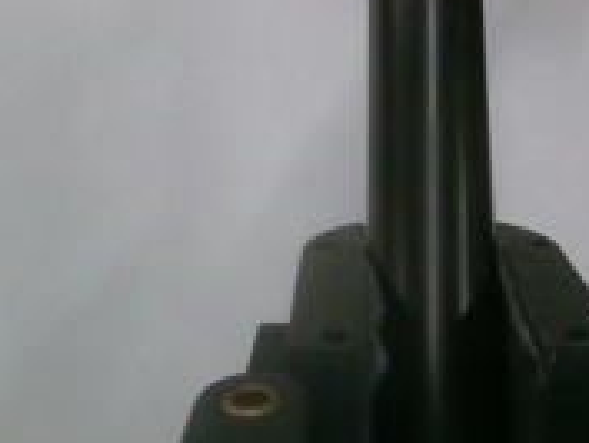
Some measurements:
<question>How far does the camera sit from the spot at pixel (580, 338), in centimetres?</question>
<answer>Roughly 7.4 centimetres.</answer>
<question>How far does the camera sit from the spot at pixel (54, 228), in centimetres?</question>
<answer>Roughly 17.1 centimetres.</answer>
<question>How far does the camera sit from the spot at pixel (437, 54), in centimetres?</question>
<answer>Roughly 9.0 centimetres.</answer>
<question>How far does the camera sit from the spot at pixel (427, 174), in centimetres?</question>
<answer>Roughly 8.9 centimetres.</answer>
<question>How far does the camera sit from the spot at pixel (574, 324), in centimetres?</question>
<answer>Roughly 7.5 centimetres.</answer>
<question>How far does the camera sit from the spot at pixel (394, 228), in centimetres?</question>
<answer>Roughly 9.1 centimetres.</answer>
